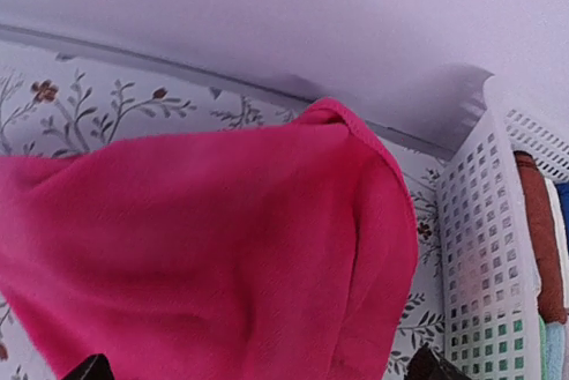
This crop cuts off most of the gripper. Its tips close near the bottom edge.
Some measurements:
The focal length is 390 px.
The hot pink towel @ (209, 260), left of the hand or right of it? Left.
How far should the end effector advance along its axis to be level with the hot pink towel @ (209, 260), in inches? 3.9 in.
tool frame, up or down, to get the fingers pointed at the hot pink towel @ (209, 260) Down.
